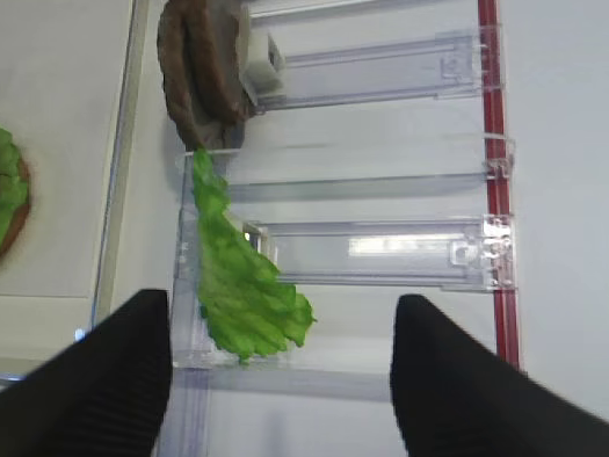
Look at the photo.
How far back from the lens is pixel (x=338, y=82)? 13.6 in, roughly.
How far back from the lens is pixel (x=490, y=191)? 12.1 in, roughly.
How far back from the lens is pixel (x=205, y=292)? 11.4 in, roughly.
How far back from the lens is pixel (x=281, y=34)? 14.4 in, roughly.
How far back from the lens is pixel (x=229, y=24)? 12.0 in, roughly.
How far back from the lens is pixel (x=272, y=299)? 10.0 in, roughly.
